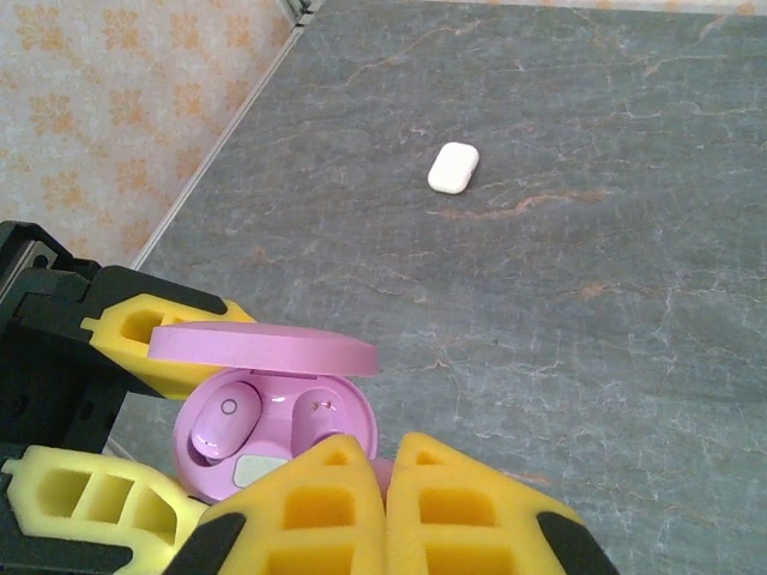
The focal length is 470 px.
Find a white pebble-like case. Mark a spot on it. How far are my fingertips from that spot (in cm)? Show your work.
Where the fingertips would meet: at (390, 459), depth: about 9.3 cm
White pebble-like case: at (457, 161), depth: about 50.3 cm
Ahead = object depth - fingertip depth = 50.3 - 9.3 = 41.0 cm
Right of the fingertips: about 7.4 cm
Down from the fingertips: about -16.7 cm
Distance = sqrt(ahead^2 + right^2 + down^2) = sqrt(41.0^2 + 7.4^2 + (-16.7)^2) = 44.9 cm
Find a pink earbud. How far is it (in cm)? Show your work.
Location: (228, 418)
Opposite edges: (202, 454), (250, 387)
Size in pixels = sqrt((250 - 202)^2 + (454 - 387)^2) = 82 px
Actual size: about 2.1 cm
Distance from the camera = focal length * actual size / size in pixels = 470 * 2.1 / 82 = 12.0 cm
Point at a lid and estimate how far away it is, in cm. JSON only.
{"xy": [228, 344], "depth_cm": 10.7}
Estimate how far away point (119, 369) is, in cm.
14.8
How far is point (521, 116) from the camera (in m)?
0.521
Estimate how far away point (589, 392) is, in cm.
38.4
